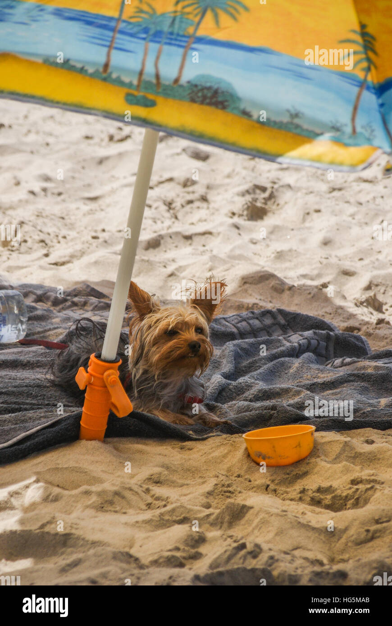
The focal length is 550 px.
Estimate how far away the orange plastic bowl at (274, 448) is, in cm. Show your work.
Edge pixels: (243, 438), (315, 430)
Physical span ~ 33.9 cm
Span in the image = sqrt((315 - 243)**2 + (438 - 430)**2) = 72 px
Depth = focal length * physical span / span in the image = 550 * 33.9 / 72 = 259.0 cm
